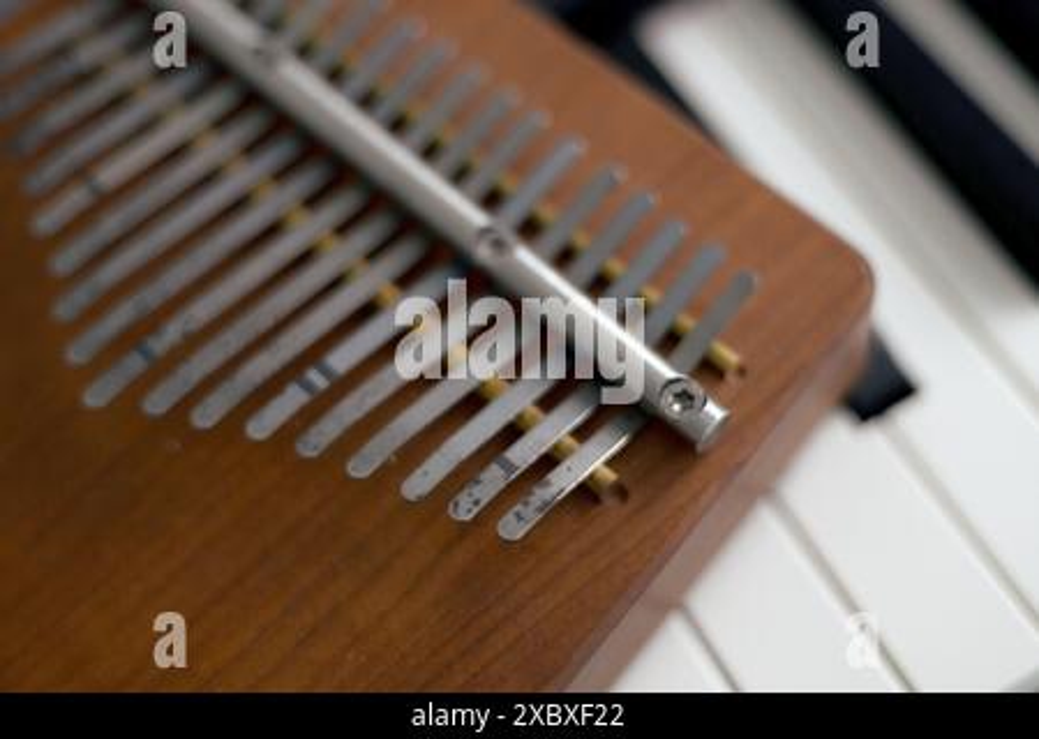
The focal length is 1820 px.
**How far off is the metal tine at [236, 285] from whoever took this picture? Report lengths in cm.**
23.3 cm.

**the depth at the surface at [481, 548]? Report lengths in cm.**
21.9 cm.

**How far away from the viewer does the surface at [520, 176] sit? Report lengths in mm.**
241 mm.

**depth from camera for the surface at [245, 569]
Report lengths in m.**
0.221 m.

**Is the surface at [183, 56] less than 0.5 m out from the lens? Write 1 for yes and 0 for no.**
1

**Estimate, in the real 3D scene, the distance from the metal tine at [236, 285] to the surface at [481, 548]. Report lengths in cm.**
4.7 cm.

